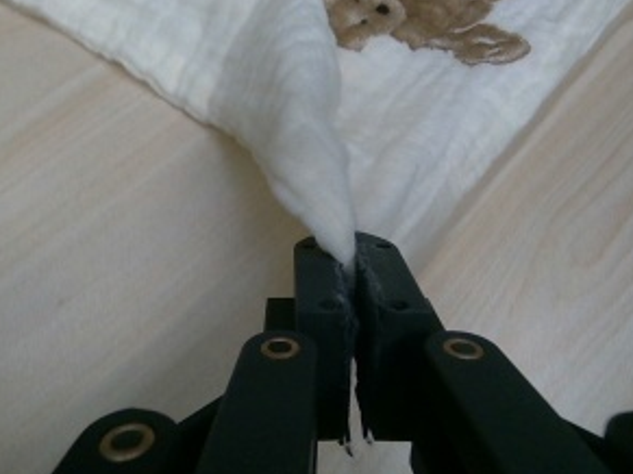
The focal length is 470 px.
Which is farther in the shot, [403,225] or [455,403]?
[403,225]

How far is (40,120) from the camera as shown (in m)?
0.15

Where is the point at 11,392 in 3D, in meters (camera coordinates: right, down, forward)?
(-0.079, 0.040, 0.118)

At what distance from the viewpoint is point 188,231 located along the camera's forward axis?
140 mm

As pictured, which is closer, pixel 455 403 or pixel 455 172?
pixel 455 403

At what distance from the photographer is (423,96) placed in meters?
0.17

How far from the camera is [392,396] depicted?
0.08 metres

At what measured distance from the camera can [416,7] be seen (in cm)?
18.4

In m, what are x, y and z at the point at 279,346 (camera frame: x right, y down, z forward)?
(-0.006, 0.017, 0.073)

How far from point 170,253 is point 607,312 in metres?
0.14

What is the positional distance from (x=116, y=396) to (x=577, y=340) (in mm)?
135

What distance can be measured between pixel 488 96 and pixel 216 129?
0.10 m

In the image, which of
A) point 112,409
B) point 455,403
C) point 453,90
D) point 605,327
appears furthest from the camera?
point 453,90

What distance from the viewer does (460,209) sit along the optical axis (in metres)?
0.16

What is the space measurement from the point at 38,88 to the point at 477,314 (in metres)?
0.16

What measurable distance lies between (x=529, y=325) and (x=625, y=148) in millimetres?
82

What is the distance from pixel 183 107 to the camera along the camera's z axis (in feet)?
0.50

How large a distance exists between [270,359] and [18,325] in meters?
0.09

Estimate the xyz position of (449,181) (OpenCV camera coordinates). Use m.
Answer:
(0.043, -0.018, 0.155)

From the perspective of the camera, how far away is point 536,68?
0.594ft

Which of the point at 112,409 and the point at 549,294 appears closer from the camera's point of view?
the point at 112,409

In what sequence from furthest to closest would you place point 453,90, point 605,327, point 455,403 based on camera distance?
point 453,90 > point 605,327 > point 455,403

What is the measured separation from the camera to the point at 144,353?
126mm
